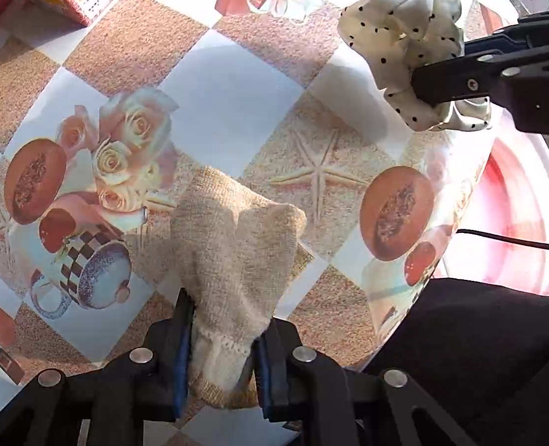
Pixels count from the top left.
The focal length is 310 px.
How far is it from point (206, 296) over to the checked tablecloth located at (228, 91)?
Answer: ~106 millimetres.
From point (321, 292), how far is point (92, 245)?
Answer: ~124 millimetres.
point (206, 296) further from lens than point (43, 36)
Answer: No.
Can you measure point (146, 32) to point (266, 285)?
Answer: ~148 millimetres.
From the camera, how far is point (146, 32)?
Answer: ~135 millimetres.
